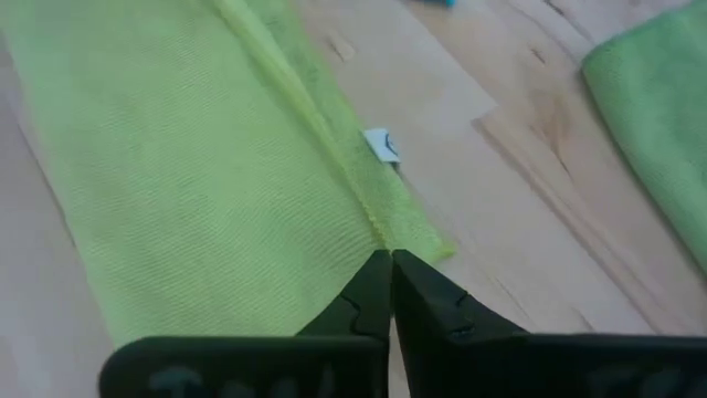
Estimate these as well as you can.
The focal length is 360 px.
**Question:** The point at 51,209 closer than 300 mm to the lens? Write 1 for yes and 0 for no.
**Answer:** 1

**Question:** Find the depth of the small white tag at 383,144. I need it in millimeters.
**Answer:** Approximately 189 mm.

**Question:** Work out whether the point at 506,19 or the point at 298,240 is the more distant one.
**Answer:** The point at 506,19 is deeper.

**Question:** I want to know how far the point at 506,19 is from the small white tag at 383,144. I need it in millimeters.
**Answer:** About 118 mm.

